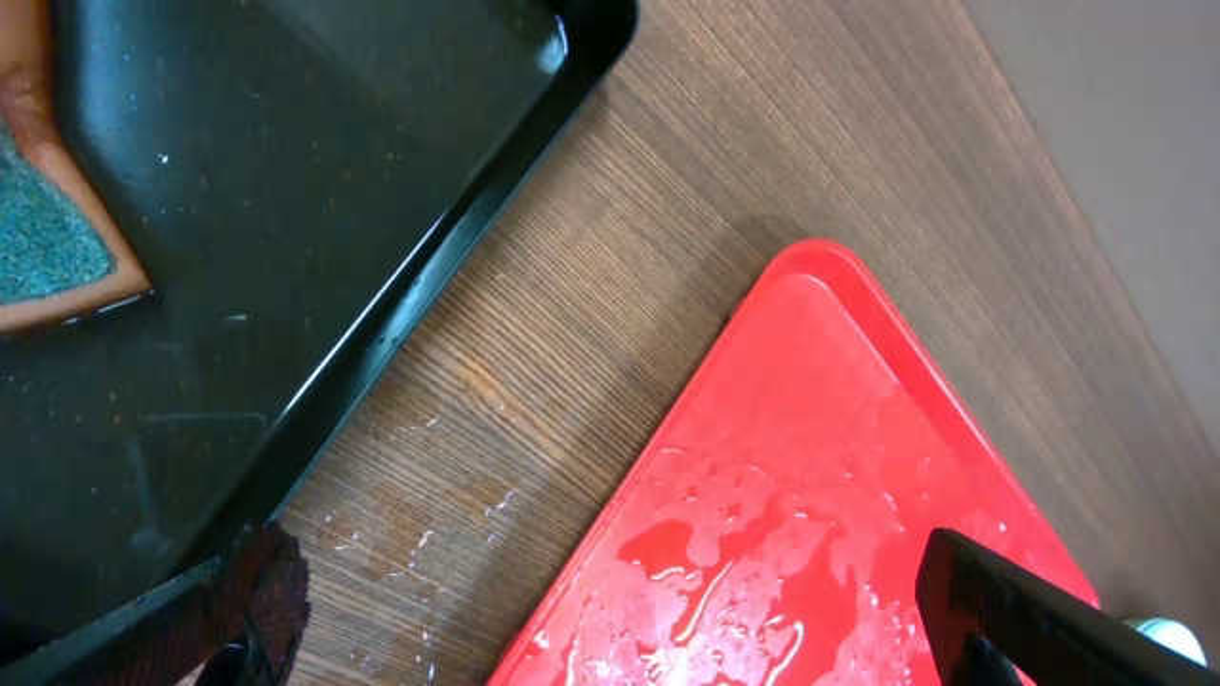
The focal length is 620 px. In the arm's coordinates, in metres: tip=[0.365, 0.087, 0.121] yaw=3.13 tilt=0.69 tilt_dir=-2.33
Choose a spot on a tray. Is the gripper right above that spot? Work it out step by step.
Tray: at (311, 136)
Going straight down, the gripper lands at: (416, 453)
Error right in the picture ~ -0.035 m
Error up in the picture ~ 0.103 m
Picture right, in the arm's axes = (cos(yaw), sin(yaw)) = (cos(3.13), sin(3.13)) = (-1.000, 0.012)
Picture up, in the arm's axes = (-sin(yaw), cos(yaw)) = (-0.012, -1.000)
Move = error right * picture right + error up * picture up = -0.035 * (-1.000, 0.012) + 0.103 * (-0.012, -1.000) = (0.034, -0.103) m
New position = tip + move = (0.365, 0.087) + (0.034, -0.103) = (0.399, -0.016) m
Length of the move = sqrt(0.034**2 + (-0.103)**2) = 0.108 m
Lined up (within 0.02 m)? 0.108 >= 0.02, so no
